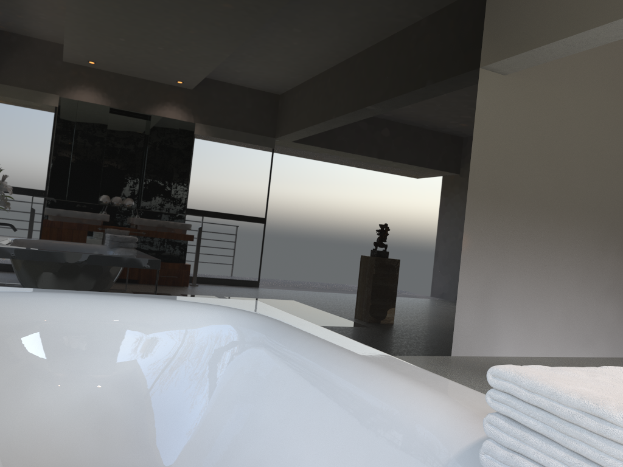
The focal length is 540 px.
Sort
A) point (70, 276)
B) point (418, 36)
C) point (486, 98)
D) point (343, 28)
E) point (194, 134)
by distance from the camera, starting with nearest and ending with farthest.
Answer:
point (70, 276)
point (194, 134)
point (343, 28)
point (418, 36)
point (486, 98)

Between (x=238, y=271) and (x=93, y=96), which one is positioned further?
(x=238, y=271)

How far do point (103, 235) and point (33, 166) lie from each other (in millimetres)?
522

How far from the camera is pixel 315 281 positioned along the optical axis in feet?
12.2

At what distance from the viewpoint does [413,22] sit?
4041 millimetres

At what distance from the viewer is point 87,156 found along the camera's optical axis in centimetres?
309

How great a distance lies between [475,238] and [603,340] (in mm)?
1842

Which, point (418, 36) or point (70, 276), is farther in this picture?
point (418, 36)

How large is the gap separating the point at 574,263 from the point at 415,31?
8.27 feet

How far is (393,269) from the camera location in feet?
13.2

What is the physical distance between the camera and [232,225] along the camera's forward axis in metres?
3.47

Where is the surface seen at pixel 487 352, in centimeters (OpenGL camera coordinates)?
(144, -102, -442)

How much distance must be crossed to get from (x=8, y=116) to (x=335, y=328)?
7.88ft

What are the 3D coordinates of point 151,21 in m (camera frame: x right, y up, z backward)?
(-0.96, 1.24, -3.23)

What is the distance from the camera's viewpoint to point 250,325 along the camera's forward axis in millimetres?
1824

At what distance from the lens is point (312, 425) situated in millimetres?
1271

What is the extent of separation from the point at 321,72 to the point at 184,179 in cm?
121

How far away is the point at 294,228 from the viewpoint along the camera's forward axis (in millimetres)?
3654

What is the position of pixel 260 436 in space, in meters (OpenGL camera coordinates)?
(-0.14, -0.56, -1.43)

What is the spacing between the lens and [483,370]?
12.6ft

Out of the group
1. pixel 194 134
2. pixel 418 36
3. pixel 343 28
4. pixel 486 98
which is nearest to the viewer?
pixel 194 134

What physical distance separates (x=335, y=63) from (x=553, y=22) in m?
1.52

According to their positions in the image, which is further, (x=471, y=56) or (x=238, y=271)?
(x=471, y=56)
